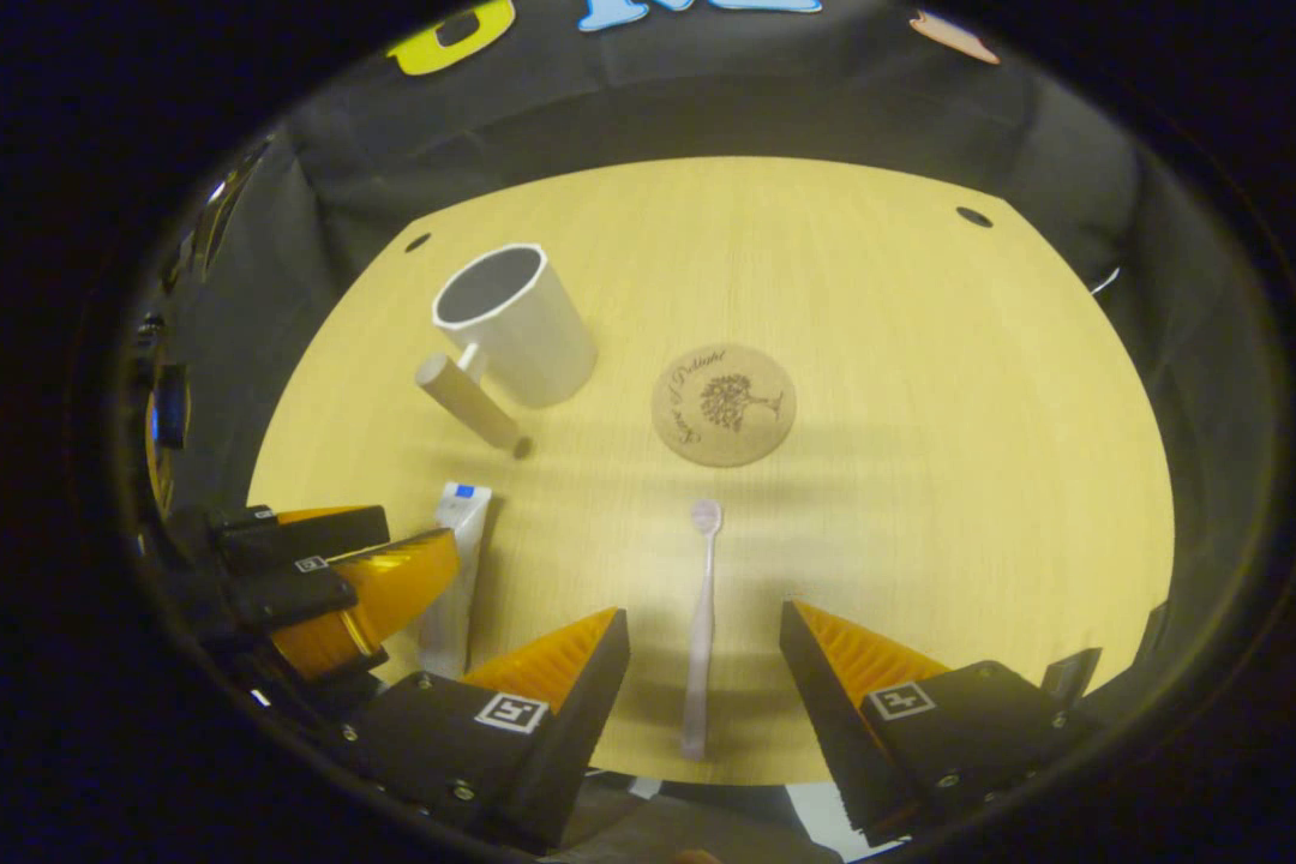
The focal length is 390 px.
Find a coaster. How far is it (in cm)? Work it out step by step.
Location: (724, 397)
Endpoints: (652, 405), (795, 405)
Size in the image = 795 − 652 = 143 px
Actual size ≈ 7.9 cm
Depth = focal length × actual size ÷ size in the image = 390 × 7.9 ÷ 143 = 21.5 cm
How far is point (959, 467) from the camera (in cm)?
18.4
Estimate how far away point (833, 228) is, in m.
0.287
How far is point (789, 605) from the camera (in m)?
0.150
